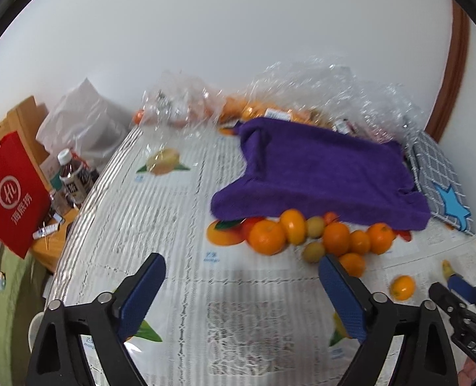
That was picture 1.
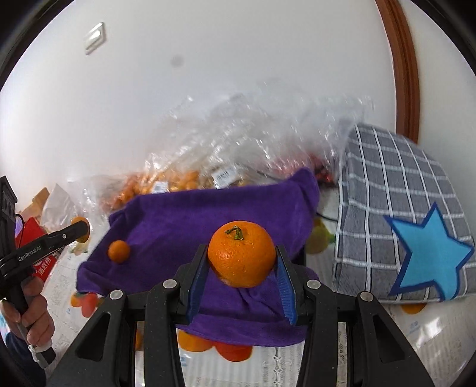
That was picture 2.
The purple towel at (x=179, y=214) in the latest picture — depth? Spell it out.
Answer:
Thirty-two centimetres
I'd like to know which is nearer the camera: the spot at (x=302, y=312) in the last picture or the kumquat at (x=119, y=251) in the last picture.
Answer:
The spot at (x=302, y=312) in the last picture
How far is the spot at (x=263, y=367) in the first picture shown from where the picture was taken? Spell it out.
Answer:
Thirteen centimetres
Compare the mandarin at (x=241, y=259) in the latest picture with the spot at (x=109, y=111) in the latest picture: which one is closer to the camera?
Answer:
The mandarin at (x=241, y=259) in the latest picture
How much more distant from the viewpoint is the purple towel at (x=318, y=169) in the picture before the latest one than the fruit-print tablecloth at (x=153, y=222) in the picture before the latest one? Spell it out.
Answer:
Nine centimetres
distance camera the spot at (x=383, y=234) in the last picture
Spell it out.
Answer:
Seventeen centimetres
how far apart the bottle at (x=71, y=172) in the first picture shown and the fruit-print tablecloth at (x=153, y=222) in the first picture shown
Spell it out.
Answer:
Twenty-four centimetres
